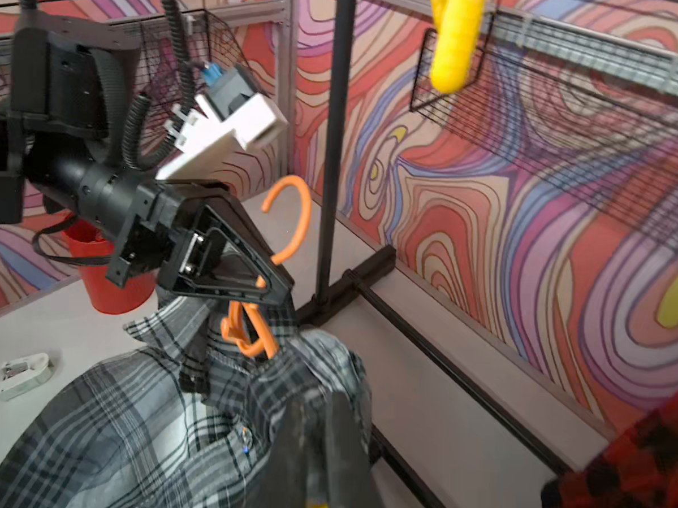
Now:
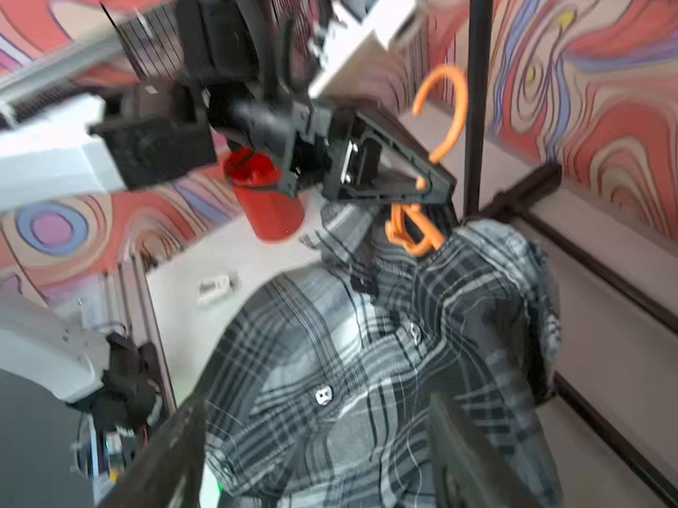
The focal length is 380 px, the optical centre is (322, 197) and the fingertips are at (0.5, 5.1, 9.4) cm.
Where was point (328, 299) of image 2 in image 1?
[153, 399]
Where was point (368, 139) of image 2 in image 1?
[215, 231]
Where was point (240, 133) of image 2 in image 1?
[65, 195]
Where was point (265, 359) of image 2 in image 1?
[66, 481]
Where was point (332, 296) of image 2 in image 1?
[159, 394]
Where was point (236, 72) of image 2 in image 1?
[76, 128]
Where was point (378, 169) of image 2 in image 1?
[222, 257]
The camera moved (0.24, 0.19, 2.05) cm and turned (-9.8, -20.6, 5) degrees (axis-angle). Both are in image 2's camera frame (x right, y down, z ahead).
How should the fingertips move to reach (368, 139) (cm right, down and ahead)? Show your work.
Same point in image 1: (215, 231)
Lens distortion: small, but non-square pixels can throw off triangulation
Depth by eye ≈ 26.1 cm
Right of the camera ≈ 3.2 cm
Down from the camera ≈ -3.7 cm
Offset = (right, down, depth) − fingertips = (3.2, -3.7, 26.1) − (0.5, 5.1, 9.4) = (2.7, -8.8, 16.7) cm
Would closing now pinch that exact spot? no
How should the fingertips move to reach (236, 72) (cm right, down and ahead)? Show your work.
Same point in image 1: (76, 128)
Lens distortion: small, but non-square pixels can throw off triangulation
Depth by eye ≈ 28.6 cm
Right of the camera ≈ -6.4 cm
Down from the camera ≈ -8.8 cm
Offset = (right, down, depth) − fingertips = (-6.4, -8.8, 28.6) − (0.5, 5.1, 9.4) = (-6.9, -13.9, 19.2) cm
Would closing now pinch that exact spot? no
